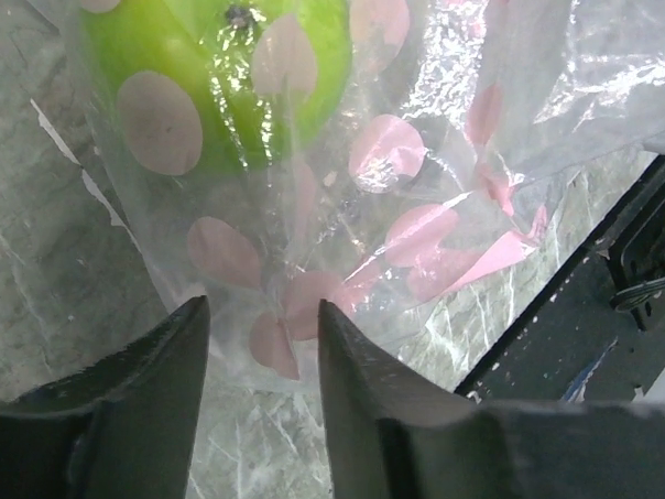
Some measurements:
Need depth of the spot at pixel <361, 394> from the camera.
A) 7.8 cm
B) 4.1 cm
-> A) 7.8 cm
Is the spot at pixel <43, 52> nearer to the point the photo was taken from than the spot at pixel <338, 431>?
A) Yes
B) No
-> B) No
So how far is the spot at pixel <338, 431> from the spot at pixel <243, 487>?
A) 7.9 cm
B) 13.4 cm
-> B) 13.4 cm
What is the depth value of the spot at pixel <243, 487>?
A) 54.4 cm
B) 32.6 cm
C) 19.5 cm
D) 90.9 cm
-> C) 19.5 cm
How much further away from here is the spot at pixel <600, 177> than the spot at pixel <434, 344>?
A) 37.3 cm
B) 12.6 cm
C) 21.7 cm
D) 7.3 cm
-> D) 7.3 cm
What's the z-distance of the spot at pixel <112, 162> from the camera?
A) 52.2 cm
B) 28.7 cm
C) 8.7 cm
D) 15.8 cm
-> D) 15.8 cm
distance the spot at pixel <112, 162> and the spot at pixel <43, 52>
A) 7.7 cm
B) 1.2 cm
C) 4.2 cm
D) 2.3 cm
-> C) 4.2 cm
